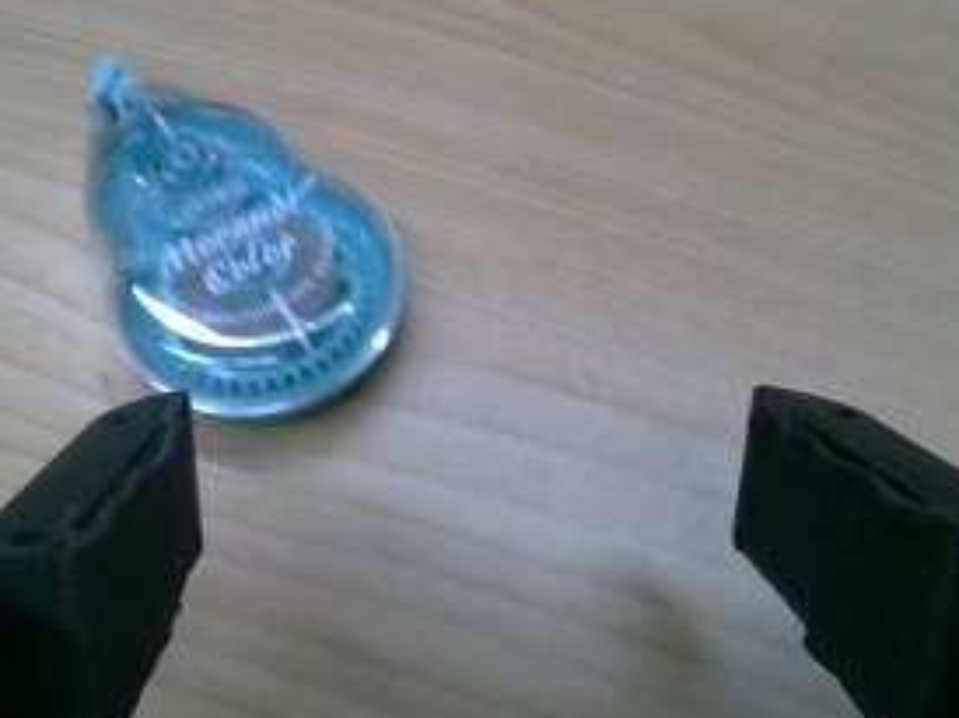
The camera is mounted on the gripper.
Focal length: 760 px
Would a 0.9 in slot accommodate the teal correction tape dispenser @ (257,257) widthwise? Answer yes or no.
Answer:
No.
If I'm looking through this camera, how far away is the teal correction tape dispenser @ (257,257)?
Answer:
Approximately 5.1 in.
